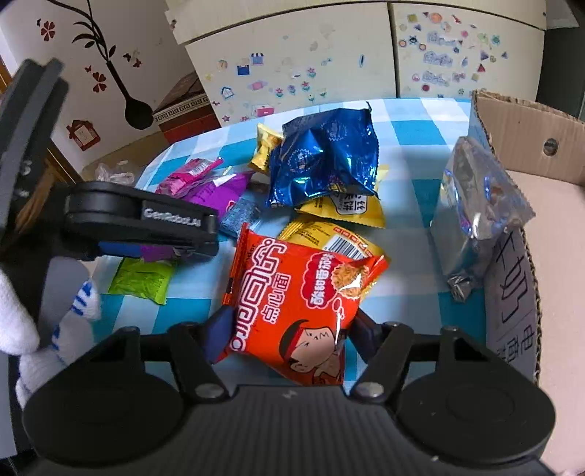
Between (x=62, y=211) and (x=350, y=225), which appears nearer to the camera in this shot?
(x=62, y=211)

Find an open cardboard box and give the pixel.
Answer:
(563, 256)

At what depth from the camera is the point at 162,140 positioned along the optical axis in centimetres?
89.9

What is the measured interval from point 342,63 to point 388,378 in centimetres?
35.1

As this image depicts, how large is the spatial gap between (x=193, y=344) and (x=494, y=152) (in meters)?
0.194

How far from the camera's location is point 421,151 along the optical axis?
0.794 feet

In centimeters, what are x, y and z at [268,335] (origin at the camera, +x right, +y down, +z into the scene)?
(-1.0, 4.1, 12.2)

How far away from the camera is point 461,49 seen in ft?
0.766

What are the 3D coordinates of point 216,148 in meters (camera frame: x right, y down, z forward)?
(-0.098, -0.133, 0.341)

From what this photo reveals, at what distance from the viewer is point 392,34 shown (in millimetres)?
244

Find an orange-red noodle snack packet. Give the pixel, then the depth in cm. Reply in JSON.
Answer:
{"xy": [300, 308], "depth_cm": 12.4}

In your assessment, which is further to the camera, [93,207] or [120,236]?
[120,236]

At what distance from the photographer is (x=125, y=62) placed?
0.630 metres

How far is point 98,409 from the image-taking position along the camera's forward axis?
0.133 feet

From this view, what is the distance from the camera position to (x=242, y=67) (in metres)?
0.296

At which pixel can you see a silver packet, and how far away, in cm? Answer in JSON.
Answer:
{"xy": [472, 205], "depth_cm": 11.9}

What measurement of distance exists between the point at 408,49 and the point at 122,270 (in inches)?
16.60

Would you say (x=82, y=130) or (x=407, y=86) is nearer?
(x=407, y=86)

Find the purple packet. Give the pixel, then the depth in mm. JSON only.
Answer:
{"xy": [216, 192], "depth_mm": 221}

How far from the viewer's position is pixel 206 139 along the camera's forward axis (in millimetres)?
365

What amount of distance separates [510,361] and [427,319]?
6.6 centimetres
